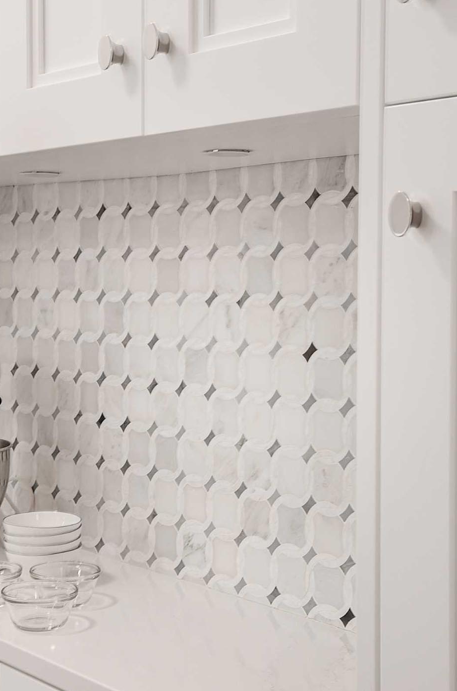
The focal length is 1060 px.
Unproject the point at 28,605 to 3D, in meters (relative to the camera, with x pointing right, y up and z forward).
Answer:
(-0.29, -0.37, 1.53)

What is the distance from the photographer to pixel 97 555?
1.91 m

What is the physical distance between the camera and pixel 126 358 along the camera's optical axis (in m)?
1.85

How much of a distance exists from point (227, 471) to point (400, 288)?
0.80 meters

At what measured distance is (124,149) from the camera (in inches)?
53.0

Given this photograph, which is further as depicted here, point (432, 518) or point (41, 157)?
point (41, 157)

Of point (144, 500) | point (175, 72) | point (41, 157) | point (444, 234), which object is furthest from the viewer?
point (144, 500)

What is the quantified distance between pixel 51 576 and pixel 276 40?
0.95m

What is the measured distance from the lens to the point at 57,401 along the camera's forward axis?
1997 mm

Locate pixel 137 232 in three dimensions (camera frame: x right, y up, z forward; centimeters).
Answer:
(-16, 19, 181)

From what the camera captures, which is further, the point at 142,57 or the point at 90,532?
the point at 90,532

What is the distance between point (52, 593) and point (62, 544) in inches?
7.4

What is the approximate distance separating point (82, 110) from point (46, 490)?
0.94 metres

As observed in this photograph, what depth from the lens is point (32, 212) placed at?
6.69ft

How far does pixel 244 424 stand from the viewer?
165cm

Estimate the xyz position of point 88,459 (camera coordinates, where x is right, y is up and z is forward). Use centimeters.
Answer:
(-25, -21, 193)

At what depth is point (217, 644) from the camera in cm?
145

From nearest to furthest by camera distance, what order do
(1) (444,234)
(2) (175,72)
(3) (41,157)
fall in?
(1) (444,234), (2) (175,72), (3) (41,157)

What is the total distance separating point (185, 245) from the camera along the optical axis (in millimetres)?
1727

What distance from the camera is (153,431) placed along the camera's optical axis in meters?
1.80

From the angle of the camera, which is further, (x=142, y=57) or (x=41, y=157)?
(x=41, y=157)

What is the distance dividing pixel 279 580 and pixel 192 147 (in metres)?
0.67

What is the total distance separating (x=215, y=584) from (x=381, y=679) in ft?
2.42
